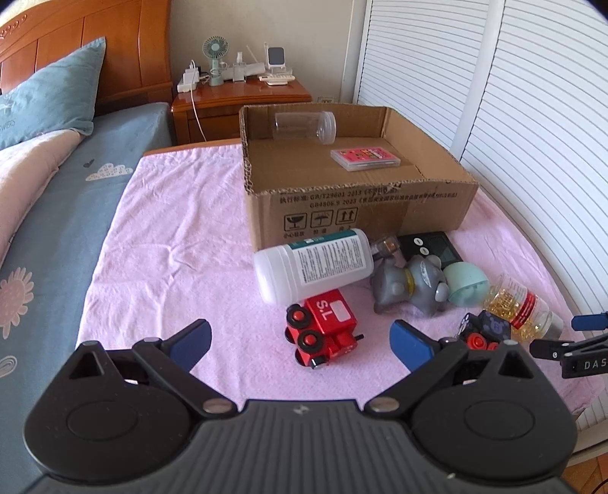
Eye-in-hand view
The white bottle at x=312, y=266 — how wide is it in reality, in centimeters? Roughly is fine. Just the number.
4

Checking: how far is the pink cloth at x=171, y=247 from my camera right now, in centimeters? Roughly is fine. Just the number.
28

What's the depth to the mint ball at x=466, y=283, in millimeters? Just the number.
240

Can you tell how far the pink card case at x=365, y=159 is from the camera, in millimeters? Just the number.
365

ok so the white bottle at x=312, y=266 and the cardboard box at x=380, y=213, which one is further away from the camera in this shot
cardboard box

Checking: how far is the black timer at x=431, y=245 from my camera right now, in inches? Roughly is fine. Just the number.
11

